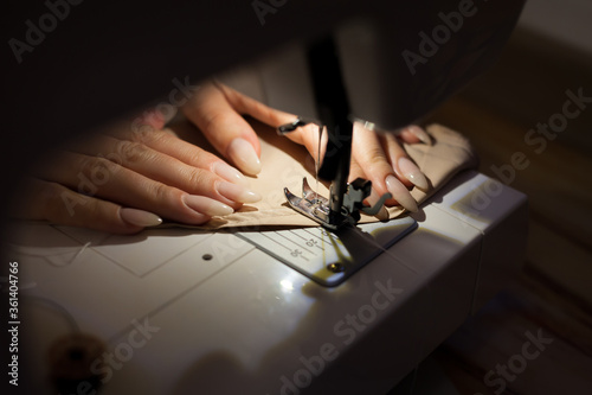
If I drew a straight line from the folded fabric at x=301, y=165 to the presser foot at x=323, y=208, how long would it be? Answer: 4.0 cm
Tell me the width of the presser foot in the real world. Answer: 2.1 cm
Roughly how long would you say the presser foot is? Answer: 4.4 cm
